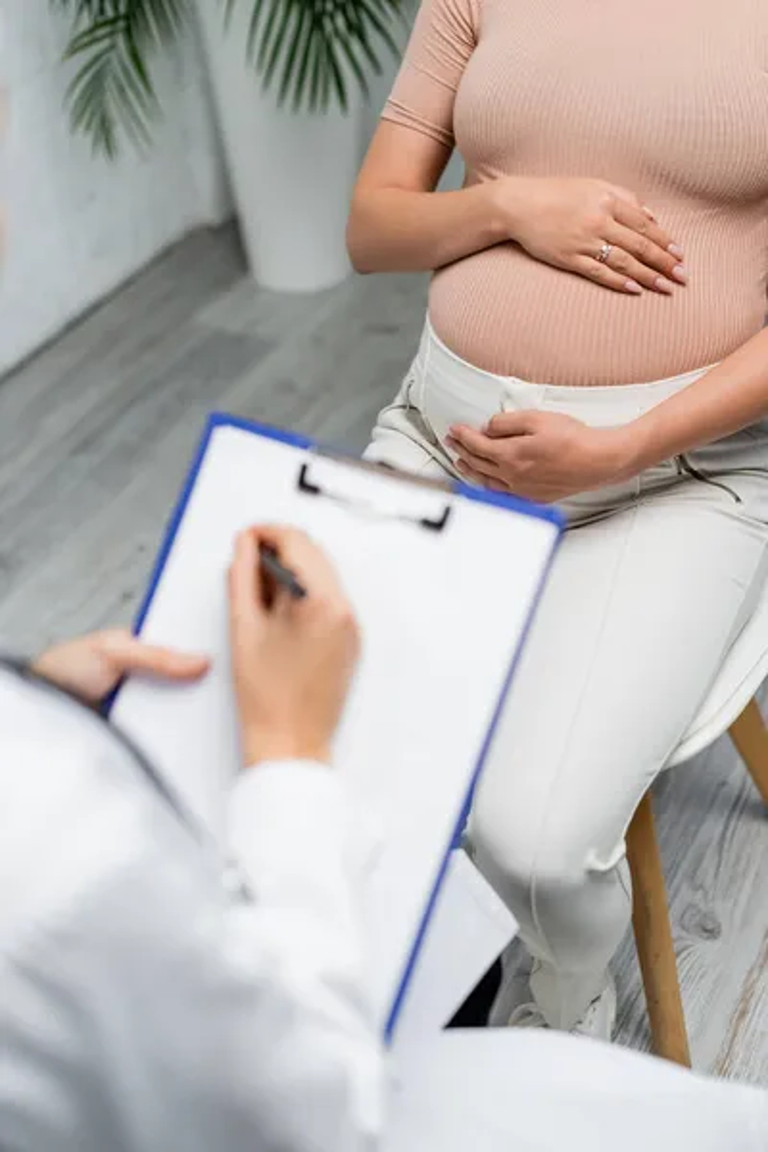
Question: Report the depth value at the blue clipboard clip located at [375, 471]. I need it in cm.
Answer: That's 116.8 centimeters.

